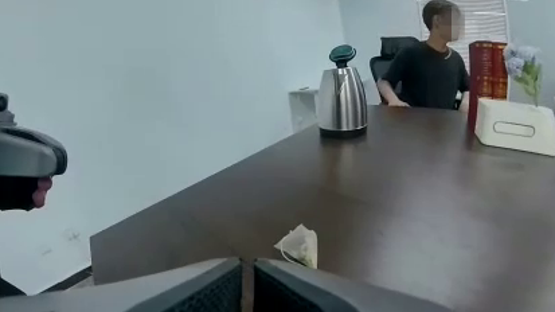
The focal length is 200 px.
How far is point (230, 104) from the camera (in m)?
1.812
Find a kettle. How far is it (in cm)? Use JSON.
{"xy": [343, 102], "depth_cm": 53.9}
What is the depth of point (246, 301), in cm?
19.5
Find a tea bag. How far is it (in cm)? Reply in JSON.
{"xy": [297, 245], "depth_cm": 23.8}
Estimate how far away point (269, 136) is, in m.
2.195
